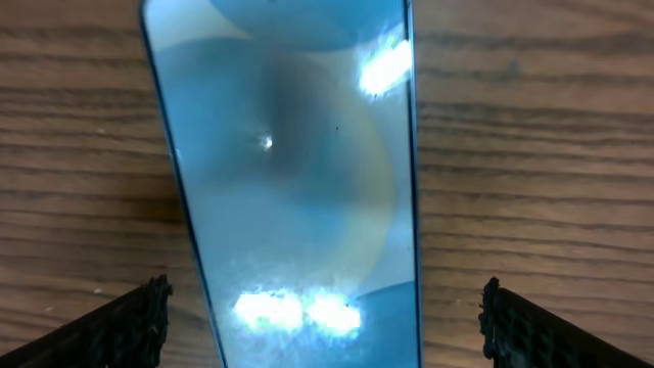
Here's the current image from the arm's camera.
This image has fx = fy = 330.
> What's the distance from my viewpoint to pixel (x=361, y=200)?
113 mm
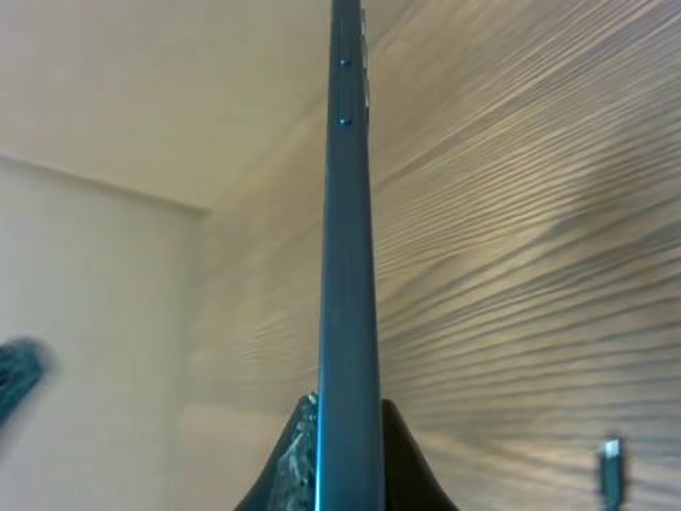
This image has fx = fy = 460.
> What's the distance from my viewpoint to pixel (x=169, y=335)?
954 mm
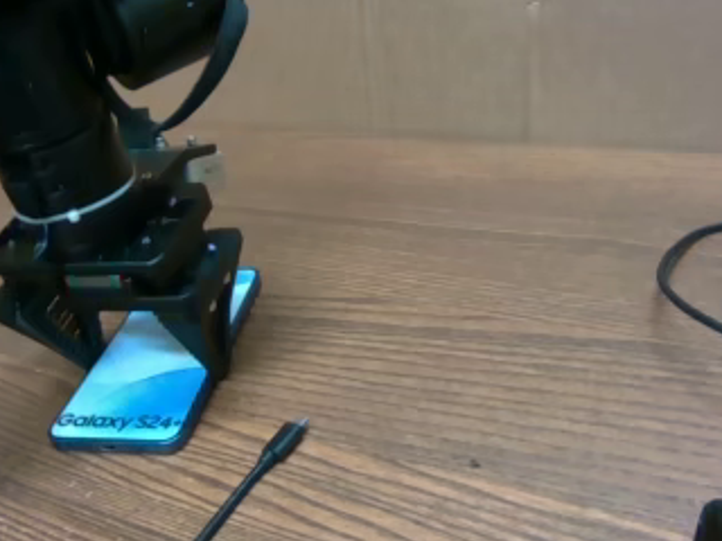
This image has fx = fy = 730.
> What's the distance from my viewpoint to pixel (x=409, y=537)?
301 mm
